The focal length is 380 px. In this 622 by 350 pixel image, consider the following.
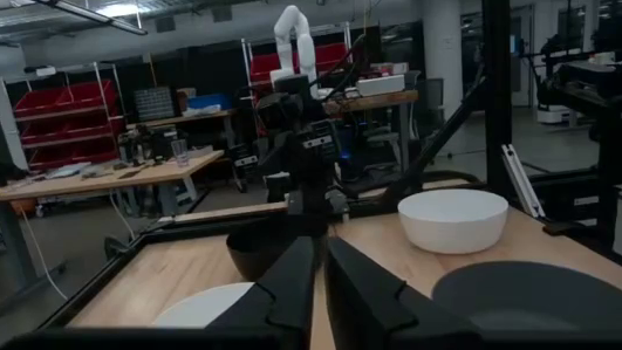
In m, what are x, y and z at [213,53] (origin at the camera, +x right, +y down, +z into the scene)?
(-1.175, -1.463, 4.570)

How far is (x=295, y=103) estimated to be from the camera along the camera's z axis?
1.979 ft

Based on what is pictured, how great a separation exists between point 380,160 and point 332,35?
185.1cm

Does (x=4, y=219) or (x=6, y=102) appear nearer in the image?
(x=4, y=219)

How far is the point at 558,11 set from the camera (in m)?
4.400

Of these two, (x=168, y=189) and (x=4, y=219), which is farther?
(x=4, y=219)

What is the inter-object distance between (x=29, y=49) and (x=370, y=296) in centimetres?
588.9

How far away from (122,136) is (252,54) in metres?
2.219

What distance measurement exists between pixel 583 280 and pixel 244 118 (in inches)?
137.09

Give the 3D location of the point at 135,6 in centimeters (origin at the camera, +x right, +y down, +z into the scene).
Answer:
(-206.2, -197.6, 440.2)

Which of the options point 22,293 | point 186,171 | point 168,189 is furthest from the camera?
point 22,293

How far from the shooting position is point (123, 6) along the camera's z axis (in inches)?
172.68

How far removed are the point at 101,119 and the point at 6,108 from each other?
67.17 inches

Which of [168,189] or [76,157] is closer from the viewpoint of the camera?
[168,189]

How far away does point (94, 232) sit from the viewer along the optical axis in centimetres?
375.5

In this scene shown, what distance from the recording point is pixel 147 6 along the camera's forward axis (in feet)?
14.620

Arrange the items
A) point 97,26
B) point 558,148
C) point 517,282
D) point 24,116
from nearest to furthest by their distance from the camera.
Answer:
point 517,282
point 558,148
point 24,116
point 97,26

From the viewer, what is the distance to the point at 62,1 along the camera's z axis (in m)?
3.678

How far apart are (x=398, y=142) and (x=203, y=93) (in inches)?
111.66

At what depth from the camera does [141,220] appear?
3.023m

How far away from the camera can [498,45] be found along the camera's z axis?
0.715m

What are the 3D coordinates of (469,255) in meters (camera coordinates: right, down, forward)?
(0.228, 0.117, 0.553)

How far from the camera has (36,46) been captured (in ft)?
14.941
